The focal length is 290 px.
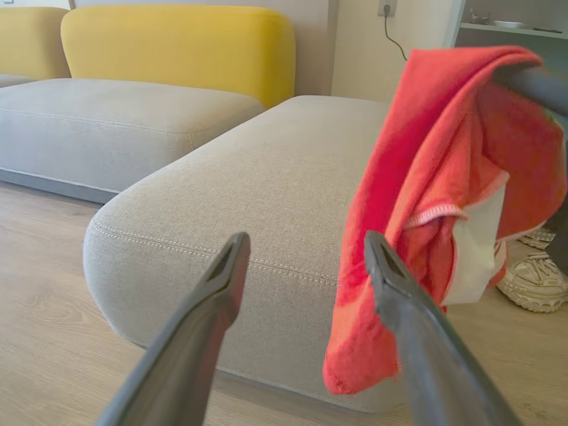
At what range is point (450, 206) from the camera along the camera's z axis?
0.151m

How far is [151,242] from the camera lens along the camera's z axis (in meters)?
0.426

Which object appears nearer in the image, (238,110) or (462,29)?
(238,110)

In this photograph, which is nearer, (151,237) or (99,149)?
(151,237)

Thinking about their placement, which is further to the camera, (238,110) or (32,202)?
(32,202)

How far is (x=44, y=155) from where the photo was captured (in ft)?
3.346

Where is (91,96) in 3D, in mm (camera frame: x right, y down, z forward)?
(-649, -396, 1022)

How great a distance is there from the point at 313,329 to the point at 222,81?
3.792ft

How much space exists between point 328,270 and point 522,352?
601 millimetres

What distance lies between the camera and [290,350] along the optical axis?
407mm

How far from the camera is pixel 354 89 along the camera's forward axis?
5.001ft

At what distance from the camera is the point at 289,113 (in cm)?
90.0

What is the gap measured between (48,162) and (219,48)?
0.743 metres

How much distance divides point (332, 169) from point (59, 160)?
3.134 feet

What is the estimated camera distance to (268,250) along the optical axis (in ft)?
1.253

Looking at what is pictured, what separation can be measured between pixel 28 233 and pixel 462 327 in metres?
1.316

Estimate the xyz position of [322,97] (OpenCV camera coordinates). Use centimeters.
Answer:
(15.3, -46.9, 114.8)

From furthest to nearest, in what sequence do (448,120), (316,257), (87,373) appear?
(87,373), (316,257), (448,120)

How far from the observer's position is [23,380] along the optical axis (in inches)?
23.79

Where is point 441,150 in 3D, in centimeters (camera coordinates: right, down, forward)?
(9.0, -3.6, 15.7)

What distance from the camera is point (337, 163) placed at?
0.547 m

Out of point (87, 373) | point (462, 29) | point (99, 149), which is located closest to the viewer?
point (87, 373)

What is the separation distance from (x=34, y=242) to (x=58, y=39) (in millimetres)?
1157
